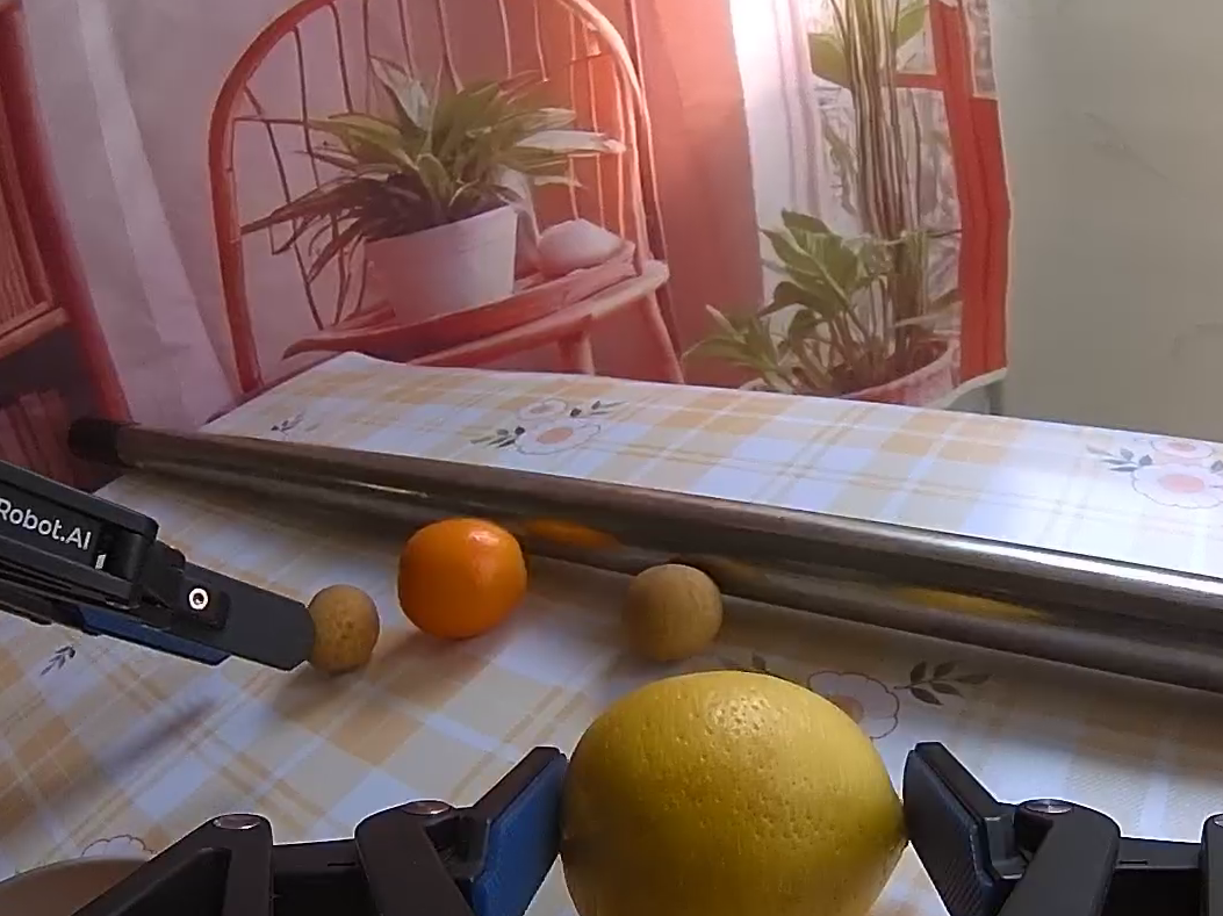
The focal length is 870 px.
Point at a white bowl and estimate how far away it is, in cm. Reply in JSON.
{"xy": [24, 903], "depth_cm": 14.3}
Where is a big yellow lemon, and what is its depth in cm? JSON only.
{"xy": [733, 822], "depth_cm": 10.9}
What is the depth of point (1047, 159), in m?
1.049
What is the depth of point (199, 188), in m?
0.559
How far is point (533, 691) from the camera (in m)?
0.232
